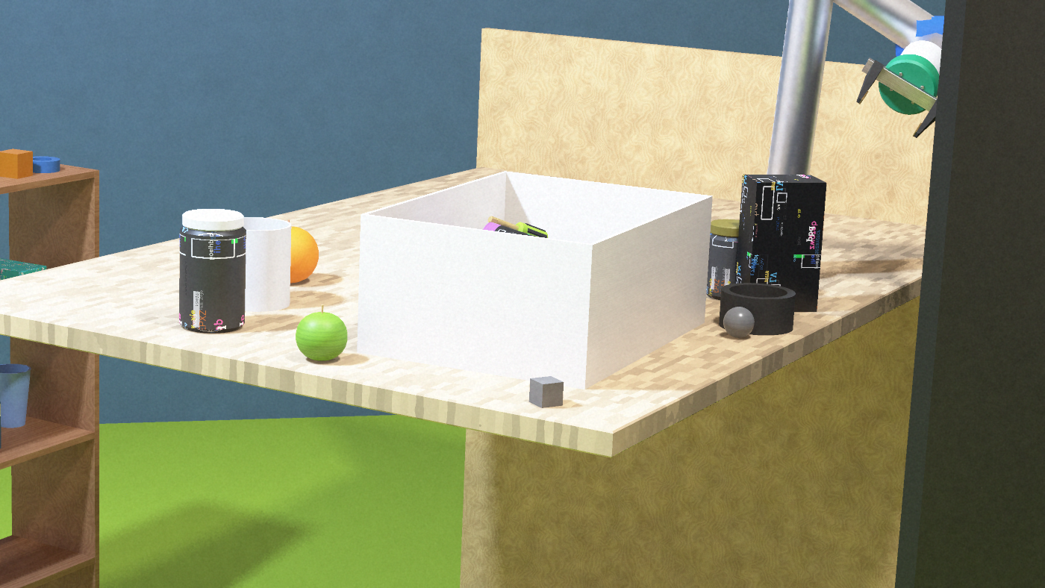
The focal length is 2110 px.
The actual distance between the box at (782, 234) and the jar at (212, 271) is close to 77 cm.
Measured from the camera, the box at (782, 234) is 284 cm away.
From the viewpoint of this photo, the spot at pixel (922, 107) is 287 cm away.
The block at (546, 392) sits 234 cm from the camera.
Measured from the camera, the jar at (212, 271) is 259 cm away.
Measured from the camera, the spot at pixel (519, 341) is 246 cm away.
The spot at pixel (475, 223) lies at roughly 280 cm from the camera.
